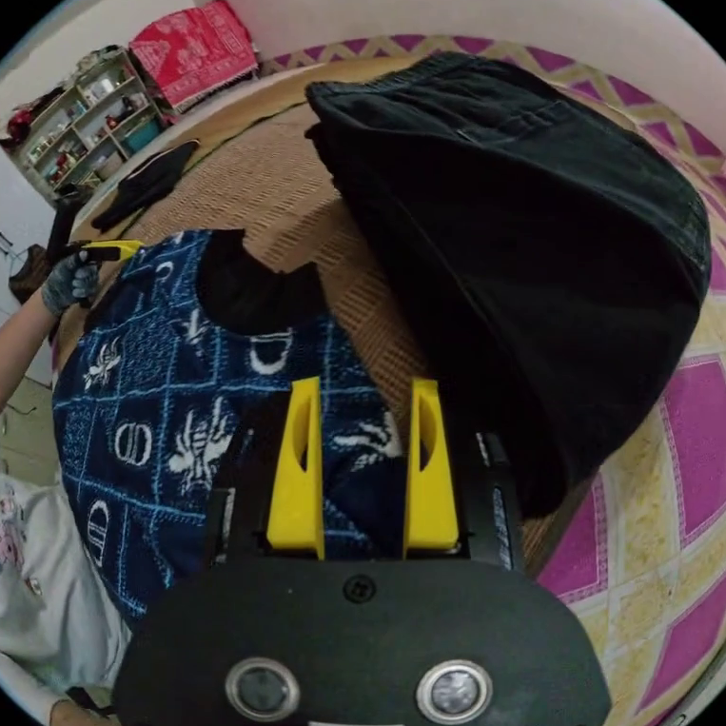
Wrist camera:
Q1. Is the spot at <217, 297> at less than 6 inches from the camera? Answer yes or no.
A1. No

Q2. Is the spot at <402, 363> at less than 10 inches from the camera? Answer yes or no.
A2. Yes

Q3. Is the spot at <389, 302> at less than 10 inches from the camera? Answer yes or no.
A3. Yes

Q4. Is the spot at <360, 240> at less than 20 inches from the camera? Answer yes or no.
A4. Yes

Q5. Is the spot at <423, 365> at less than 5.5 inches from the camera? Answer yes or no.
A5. No

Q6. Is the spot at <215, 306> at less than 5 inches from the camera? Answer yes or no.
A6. No

